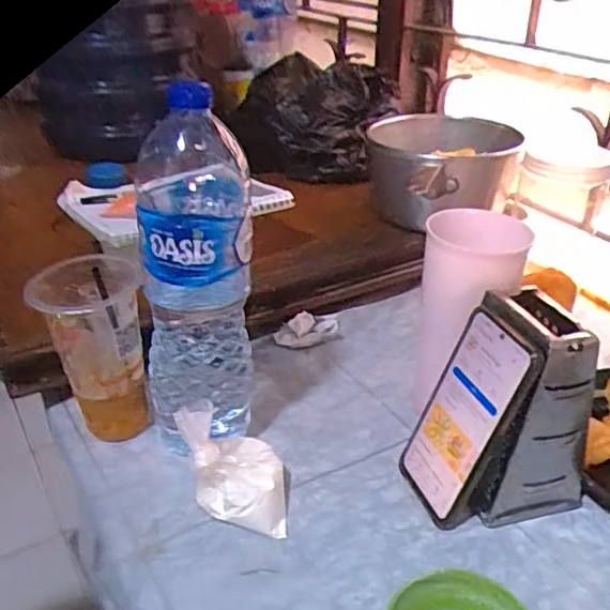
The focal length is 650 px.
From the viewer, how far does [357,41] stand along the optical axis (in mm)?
1222

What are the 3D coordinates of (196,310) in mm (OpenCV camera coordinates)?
(-86, 5, 514)

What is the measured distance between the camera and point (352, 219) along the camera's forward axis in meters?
0.800

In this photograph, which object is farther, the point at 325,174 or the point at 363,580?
the point at 325,174

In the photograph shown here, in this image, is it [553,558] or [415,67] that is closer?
[553,558]

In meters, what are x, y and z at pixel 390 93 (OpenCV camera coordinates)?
(0.132, -0.327, 1.005)

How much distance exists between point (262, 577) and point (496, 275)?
29.9cm

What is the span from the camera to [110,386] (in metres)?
0.561

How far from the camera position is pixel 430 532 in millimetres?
518

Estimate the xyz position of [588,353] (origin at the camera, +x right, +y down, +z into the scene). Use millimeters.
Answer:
(203, 35, 466)

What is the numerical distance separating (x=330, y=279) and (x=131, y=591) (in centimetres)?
40.9

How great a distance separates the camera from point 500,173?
78.2 cm

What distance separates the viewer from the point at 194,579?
47.6cm

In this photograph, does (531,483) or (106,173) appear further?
(106,173)

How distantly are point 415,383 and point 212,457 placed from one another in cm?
25.1

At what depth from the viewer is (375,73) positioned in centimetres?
101.9

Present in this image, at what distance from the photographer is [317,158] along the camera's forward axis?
974 millimetres

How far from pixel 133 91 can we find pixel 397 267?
1.565 ft

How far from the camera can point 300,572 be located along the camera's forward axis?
48.3cm

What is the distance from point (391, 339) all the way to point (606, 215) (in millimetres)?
359

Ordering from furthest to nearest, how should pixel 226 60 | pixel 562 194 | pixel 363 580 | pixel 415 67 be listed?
pixel 226 60
pixel 415 67
pixel 562 194
pixel 363 580

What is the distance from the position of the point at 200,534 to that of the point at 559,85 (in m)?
0.762

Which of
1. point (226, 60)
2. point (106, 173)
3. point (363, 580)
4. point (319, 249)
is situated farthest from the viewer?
point (226, 60)
